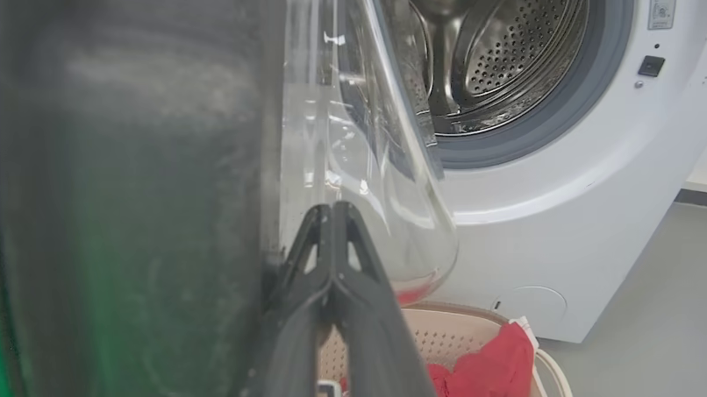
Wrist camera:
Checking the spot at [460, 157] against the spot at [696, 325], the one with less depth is the spot at [460, 157].
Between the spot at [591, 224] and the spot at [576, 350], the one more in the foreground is the spot at [591, 224].
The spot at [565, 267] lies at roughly 0.636 m from the camera.
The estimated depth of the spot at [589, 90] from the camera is 0.510 m.
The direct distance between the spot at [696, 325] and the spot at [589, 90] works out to 0.622 m.
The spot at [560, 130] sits 0.540 m from the camera.
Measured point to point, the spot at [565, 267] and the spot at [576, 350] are 0.217 m apart.
